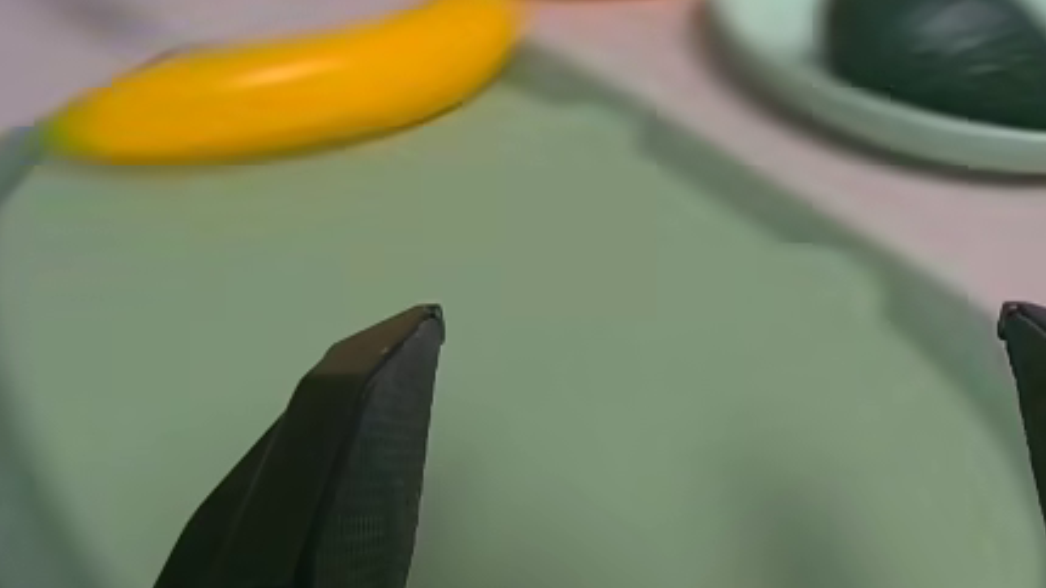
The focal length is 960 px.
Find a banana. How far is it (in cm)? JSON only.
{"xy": [373, 76], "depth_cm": 29.0}
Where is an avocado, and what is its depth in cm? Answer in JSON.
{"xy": [918, 27], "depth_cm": 28.7}
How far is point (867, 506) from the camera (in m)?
0.201
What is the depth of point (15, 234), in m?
0.245
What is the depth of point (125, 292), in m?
0.232
